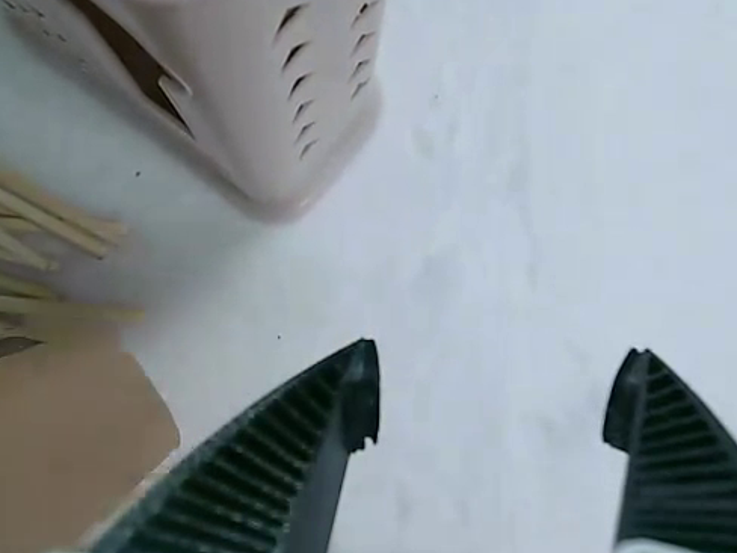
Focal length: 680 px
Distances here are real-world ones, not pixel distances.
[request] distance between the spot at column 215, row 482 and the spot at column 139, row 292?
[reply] 7.1 inches
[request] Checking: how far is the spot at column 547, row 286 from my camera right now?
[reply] 10.5 inches
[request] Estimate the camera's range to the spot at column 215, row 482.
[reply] 3.8 inches
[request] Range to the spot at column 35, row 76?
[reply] 10.8 inches
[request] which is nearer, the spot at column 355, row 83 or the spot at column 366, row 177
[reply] the spot at column 355, row 83
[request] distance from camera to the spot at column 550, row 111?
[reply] 11.0 inches
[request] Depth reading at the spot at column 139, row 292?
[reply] 10.3 inches
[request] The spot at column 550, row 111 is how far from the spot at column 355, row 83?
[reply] 3.8 inches
